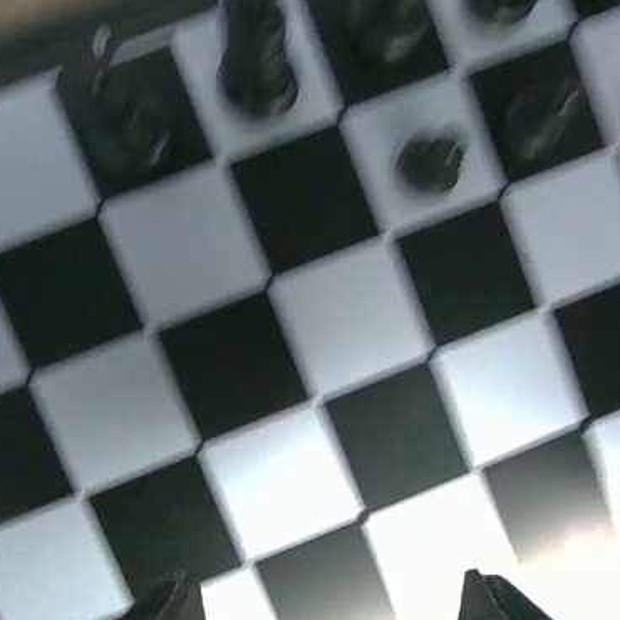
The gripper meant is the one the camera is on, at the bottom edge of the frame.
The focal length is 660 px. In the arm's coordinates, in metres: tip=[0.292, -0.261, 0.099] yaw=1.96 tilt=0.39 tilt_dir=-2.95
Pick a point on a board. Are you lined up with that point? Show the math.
Board: at (265, 371)
Spot straight below the gripper: (310, 498)
Gap right in the image: about -0.010 m
Gap up in the image: about 0.032 m
Image right, in the arm's axes = (cos(yaw), sin(yaw)) = (cos(1.96), sin(1.96)) = (-0.379, 0.925)
Image up, in the arm's axes = (-sin(yaw), cos(yaw)) = (-0.925, -0.379)
Move = gap right * image right + gap up * image up = -0.010 * (-0.379, 0.925) + 0.032 * (-0.925, -0.379) = (-0.026, -0.021) m
Goal = tip + move = (0.292, -0.261) + (-0.026, -0.021) = (0.266, -0.282) m
Distance to move = sqrt((-0.026)^2 + (-0.021)^2) = 0.033 m
Lined up (within 0.02 m)? 0.033 >= 0.02, so no
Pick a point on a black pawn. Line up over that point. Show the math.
Black pawn: at (387, 10)
Spot straight below the gripper: (310, 498)
Gap right in the image: about 0.019 m
Gap up in the image: about 0.114 m
Image right, in the arm's axes = (cos(yaw), sin(yaw)) = (cos(1.96), sin(1.96)) = (-0.379, 0.925)
Image up, in the arm's axes = (-sin(yaw), cos(yaw)) = (-0.925, -0.379)
Move = gap right * image right + gap up * image up = 0.019 * (-0.379, 0.925) + 0.114 * (-0.925, -0.379) = (-0.113, -0.026) m
Goal = tip + move = (0.292, -0.261) + (-0.113, -0.026) = (0.179, -0.287) m
Distance to move = sqrt((-0.113)^2 + (-0.026)^2) = 0.116 m
Already lined up (within 0.02 m)? 0.116 >= 0.02, so no
